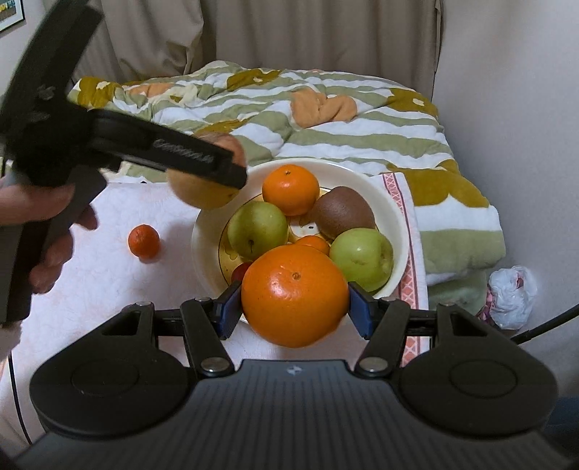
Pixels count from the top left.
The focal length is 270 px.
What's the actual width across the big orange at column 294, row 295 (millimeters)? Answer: 50 mm
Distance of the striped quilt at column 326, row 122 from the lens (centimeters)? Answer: 79.9 cm
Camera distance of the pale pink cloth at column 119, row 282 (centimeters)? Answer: 24.8 cm
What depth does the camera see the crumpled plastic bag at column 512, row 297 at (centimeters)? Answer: 46.8 cm
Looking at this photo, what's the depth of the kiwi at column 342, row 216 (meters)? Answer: 0.248 m
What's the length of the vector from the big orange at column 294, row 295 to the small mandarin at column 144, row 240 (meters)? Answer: 0.213 m
